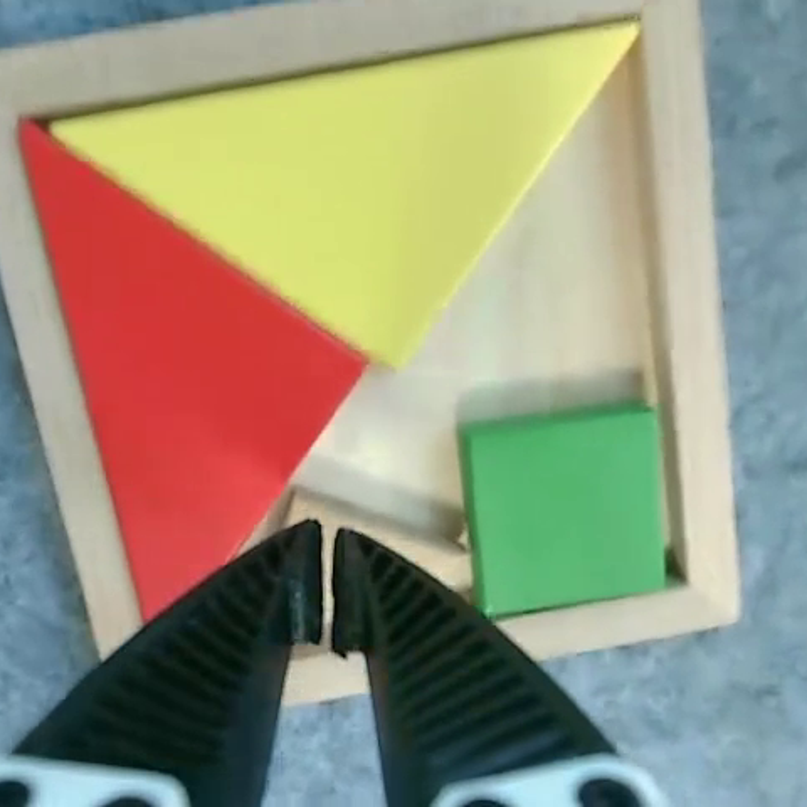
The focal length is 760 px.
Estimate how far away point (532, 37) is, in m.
0.12
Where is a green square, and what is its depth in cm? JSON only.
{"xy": [564, 505], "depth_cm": 13.8}
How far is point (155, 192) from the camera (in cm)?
12.3
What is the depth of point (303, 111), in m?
0.12
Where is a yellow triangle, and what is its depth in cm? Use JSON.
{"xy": [363, 177], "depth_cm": 12.5}
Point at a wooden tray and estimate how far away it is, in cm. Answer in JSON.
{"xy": [690, 301], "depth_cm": 13.4}
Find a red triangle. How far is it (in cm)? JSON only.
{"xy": [187, 412], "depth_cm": 13.1}
